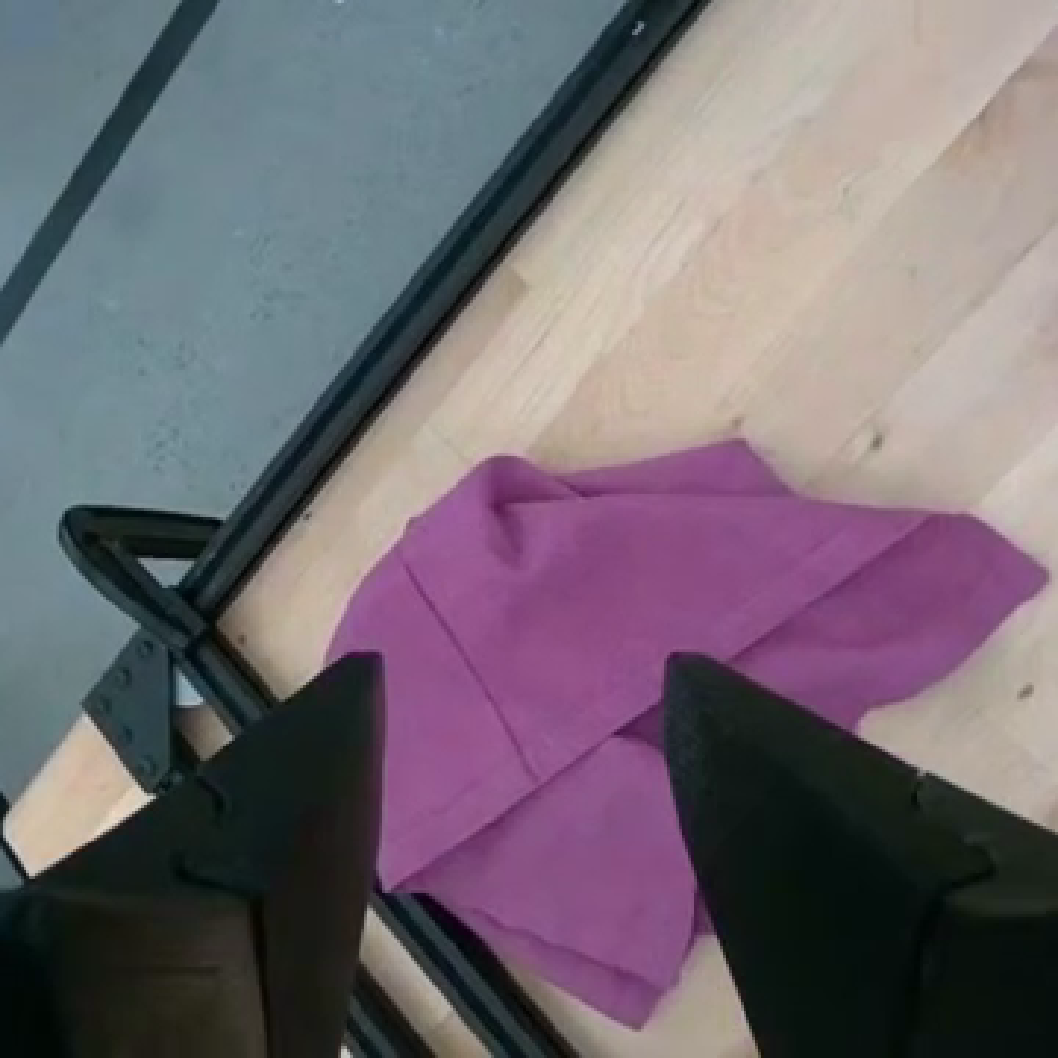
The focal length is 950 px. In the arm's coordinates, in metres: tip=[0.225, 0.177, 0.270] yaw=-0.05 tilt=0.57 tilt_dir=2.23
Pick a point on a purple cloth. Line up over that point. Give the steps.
Purple cloth: at (562, 574)
Spot straight below the gripper: (754, 639)
Gap right in the image ≈ -0.066 m
Gap up in the image ≈ 0.026 m
Image right, in the arm's axes = (cos(yaw), sin(yaw)) = (cos(-0.05), sin(-0.05)) = (0.999, -0.050)
Image up, in the arm's axes = (-sin(yaw), cos(yaw)) = (0.050, 0.999)
Move = gap right × image right + gap up × image up = -0.066 × (0.999, -0.050) + 0.026 × (0.050, 0.999) = (-0.065, 0.029) m
New position = tip + move = (0.225, 0.177) + (-0.065, 0.029) = (0.160, 0.206) m
Length of the move = √((-0.065)² + 0.029²) = 0.071 m
Lined up already (within 0.02 m)? 0.071 ≥ 0.02, so no
